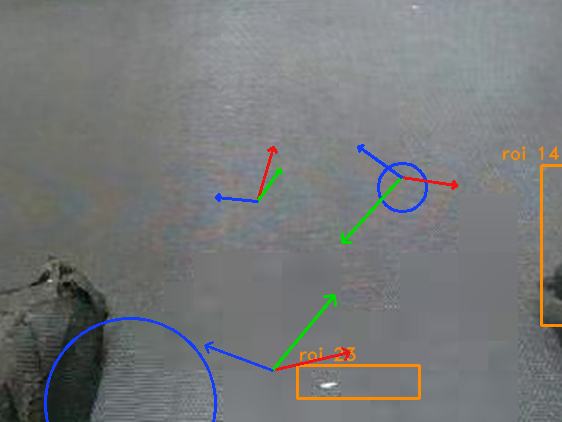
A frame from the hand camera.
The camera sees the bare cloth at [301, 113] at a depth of 16 cm.
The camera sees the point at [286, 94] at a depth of 16 cm.
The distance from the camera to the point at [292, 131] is 15 cm.
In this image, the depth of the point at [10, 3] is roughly 19 cm.
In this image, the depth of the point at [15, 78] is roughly 17 cm.
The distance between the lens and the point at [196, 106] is 16 cm.
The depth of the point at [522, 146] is 15 cm.
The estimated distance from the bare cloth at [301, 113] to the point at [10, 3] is 9 cm.
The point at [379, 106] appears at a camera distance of 16 cm.
